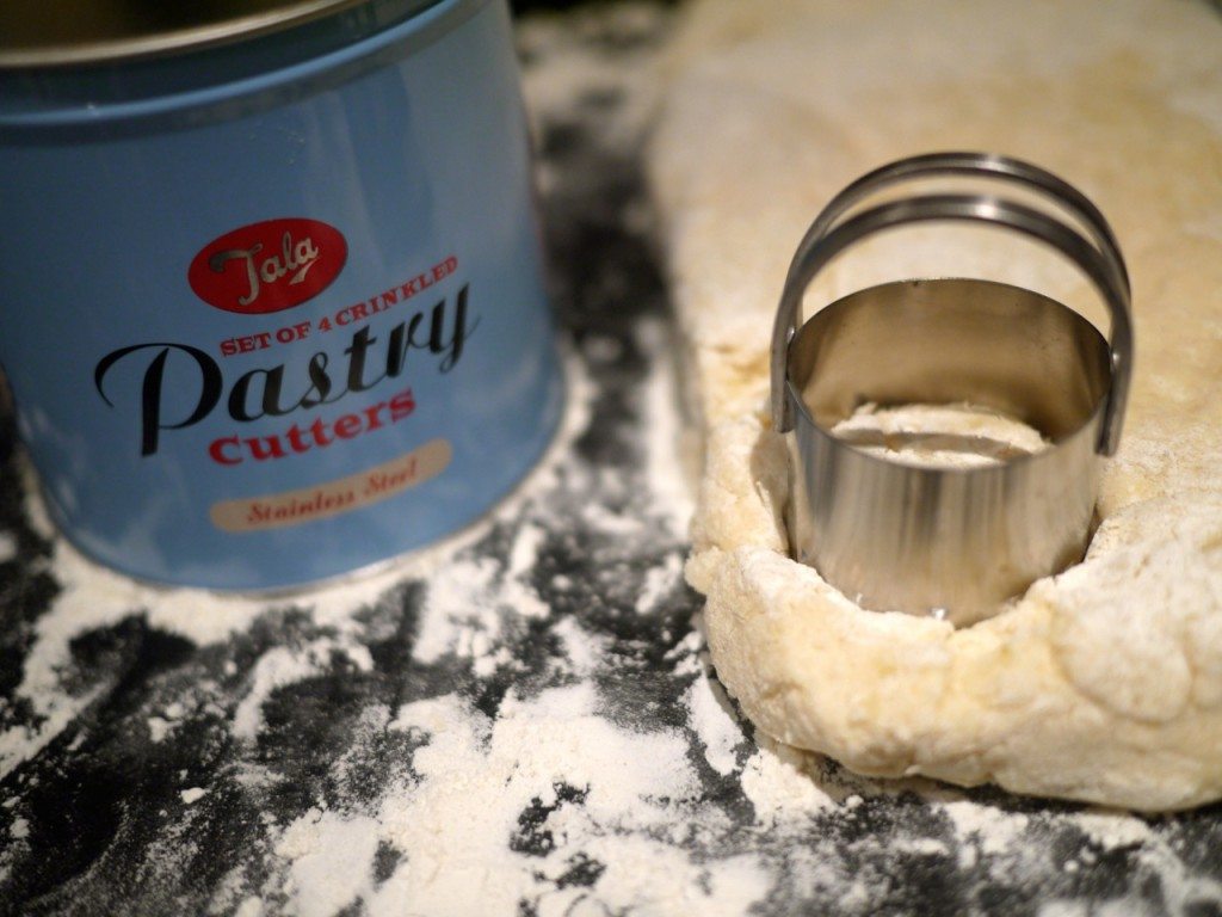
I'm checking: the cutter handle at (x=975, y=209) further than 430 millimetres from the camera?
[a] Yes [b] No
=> [b]
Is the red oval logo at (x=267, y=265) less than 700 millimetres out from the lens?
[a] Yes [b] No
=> [a]
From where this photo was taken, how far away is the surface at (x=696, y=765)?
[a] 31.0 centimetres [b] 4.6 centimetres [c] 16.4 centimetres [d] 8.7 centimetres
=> [a]
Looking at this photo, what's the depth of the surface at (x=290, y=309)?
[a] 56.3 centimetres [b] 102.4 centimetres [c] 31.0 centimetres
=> [c]
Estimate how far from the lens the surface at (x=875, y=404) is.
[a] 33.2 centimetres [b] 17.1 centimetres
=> [a]
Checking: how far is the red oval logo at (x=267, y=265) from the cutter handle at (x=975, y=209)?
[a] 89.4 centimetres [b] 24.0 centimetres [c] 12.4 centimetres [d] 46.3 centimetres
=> [c]
